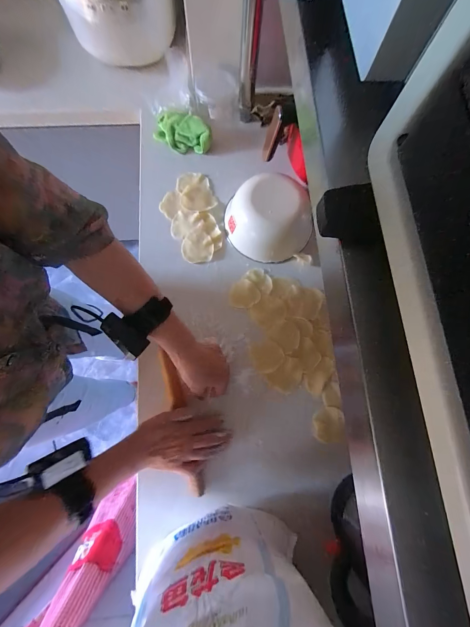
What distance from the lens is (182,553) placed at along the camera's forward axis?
33.6 cm

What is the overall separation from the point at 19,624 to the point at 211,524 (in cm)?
43.9

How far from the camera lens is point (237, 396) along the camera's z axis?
522 mm

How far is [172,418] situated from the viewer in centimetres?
46.0

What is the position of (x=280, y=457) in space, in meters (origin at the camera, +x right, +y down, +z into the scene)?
(0.086, 0.271, 0.502)

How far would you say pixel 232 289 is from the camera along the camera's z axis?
22.11 inches

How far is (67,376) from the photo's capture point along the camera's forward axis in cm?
49.7

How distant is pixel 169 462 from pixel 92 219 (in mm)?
386

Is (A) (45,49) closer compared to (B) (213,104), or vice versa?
(B) (213,104)

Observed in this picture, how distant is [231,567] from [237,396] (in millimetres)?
258

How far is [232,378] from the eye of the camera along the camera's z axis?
527mm

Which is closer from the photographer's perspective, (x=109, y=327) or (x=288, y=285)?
(x=109, y=327)

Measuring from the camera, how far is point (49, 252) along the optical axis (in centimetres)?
29.7

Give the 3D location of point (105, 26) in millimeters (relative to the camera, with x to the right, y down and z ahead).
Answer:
(-283, -626, 582)

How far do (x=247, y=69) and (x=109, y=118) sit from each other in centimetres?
39.8

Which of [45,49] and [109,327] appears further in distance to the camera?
[45,49]

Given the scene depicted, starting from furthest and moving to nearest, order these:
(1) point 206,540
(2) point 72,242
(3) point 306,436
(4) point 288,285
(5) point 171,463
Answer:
(4) point 288,285 → (3) point 306,436 → (5) point 171,463 → (1) point 206,540 → (2) point 72,242

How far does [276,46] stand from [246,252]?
39.2cm

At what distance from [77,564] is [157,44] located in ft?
3.890

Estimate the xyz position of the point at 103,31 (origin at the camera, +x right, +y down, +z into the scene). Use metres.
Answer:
(-0.292, -0.628, 0.593)

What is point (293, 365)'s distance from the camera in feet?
1.747

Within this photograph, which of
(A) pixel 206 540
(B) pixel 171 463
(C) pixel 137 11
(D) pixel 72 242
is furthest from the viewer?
(C) pixel 137 11

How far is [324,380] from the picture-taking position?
0.529 m
